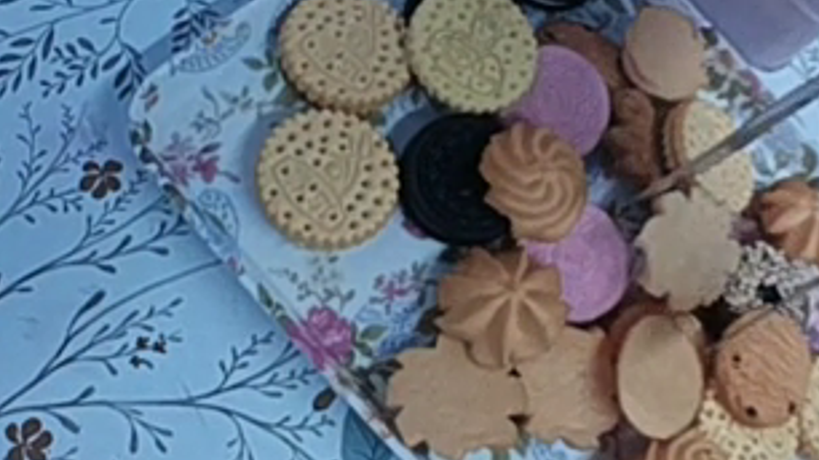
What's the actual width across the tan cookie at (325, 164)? about 46 millimeters
